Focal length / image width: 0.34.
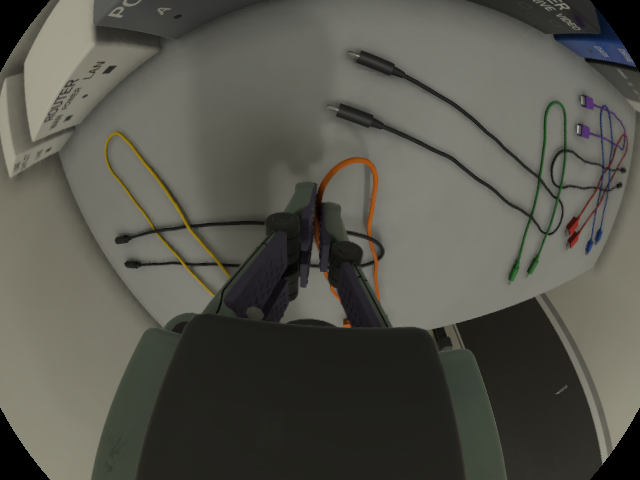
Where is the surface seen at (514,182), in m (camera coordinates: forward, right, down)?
(0.174, 0.225, -0.067)

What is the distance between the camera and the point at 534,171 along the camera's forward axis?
162mm

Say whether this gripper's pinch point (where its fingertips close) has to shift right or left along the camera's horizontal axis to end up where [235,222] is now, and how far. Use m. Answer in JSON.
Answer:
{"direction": "left", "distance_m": 0.085}

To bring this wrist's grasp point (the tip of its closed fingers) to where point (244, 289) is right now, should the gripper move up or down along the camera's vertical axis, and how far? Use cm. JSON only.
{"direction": "down", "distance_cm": 2.3}

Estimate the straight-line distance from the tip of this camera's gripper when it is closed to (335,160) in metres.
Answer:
0.08

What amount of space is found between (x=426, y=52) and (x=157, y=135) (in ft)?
0.86

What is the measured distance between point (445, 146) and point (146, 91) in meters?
0.30

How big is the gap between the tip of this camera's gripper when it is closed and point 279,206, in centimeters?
8.6

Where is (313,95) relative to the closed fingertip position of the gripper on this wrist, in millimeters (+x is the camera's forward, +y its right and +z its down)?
(15, -3, -107)

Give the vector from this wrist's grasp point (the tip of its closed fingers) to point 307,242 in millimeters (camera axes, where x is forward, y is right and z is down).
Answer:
(-31, -4, 10)

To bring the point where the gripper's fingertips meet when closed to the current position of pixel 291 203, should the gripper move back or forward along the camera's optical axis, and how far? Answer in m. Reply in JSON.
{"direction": "back", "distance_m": 0.026}

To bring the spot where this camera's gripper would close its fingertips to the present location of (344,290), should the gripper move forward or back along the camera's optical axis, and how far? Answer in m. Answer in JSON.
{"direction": "back", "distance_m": 0.045}

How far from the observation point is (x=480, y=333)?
0.98m

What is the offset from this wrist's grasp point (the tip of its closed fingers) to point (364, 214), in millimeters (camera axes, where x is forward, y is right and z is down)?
(76, 45, -16)

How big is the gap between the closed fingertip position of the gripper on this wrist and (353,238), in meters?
0.10

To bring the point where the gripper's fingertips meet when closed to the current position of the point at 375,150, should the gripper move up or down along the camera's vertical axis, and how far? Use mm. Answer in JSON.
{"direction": "up", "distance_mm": 68}

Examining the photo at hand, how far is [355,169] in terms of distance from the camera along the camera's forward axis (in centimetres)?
18.4

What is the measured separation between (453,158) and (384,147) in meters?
0.07

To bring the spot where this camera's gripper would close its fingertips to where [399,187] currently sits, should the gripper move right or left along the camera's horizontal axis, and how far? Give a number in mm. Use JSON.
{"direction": "right", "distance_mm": 77}

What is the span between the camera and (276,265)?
0.263 feet
